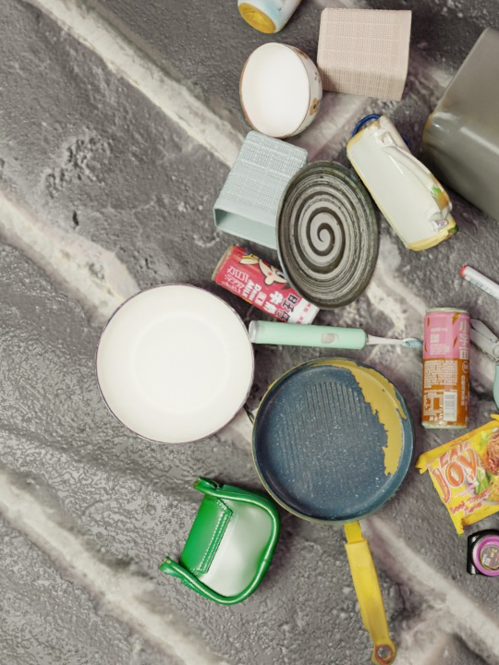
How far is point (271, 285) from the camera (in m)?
1.01
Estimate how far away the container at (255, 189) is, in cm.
103.7
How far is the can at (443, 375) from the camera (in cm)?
104.3
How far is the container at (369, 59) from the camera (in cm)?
106.9
